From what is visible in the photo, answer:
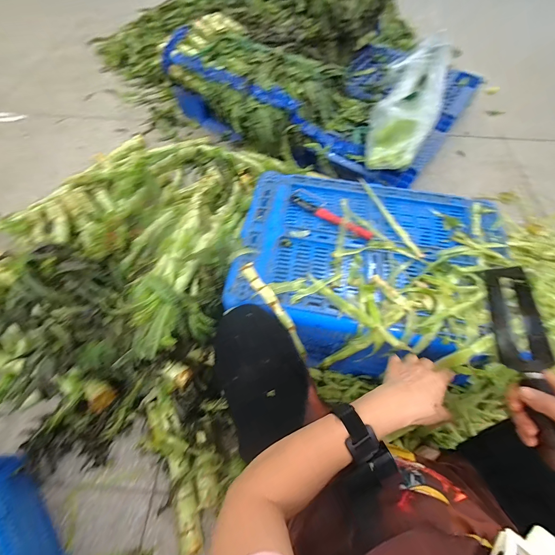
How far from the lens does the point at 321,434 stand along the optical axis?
0.324 meters

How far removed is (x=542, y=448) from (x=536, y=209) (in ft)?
3.993

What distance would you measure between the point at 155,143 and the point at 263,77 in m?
0.625

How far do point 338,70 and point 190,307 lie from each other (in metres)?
1.152

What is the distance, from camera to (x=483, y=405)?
656mm

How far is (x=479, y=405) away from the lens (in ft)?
2.175

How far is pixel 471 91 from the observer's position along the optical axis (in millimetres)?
1341

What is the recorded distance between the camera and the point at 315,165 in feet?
3.594

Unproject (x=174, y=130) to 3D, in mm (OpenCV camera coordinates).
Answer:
(-519, -745, 1358)

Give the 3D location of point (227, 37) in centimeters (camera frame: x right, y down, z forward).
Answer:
(-21.8, -103.6, 114.6)

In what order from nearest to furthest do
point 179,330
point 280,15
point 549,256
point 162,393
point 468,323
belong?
point 468,323
point 179,330
point 162,393
point 549,256
point 280,15

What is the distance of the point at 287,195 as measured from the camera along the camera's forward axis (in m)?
0.658

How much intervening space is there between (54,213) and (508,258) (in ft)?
4.775

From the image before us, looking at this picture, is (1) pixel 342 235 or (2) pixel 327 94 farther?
(2) pixel 327 94

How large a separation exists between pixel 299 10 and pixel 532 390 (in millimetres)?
1665

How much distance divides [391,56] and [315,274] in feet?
5.155

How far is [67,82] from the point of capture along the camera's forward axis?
1705 mm

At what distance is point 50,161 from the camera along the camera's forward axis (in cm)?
121.7

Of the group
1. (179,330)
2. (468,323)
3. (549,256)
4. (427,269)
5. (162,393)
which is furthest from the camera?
(549,256)

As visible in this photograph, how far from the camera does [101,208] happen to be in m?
0.879

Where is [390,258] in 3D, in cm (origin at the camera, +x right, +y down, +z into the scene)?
(24.3, -4.2, 58.0)

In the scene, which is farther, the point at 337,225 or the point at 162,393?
the point at 162,393

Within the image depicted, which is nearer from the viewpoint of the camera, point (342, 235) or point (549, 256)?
point (342, 235)
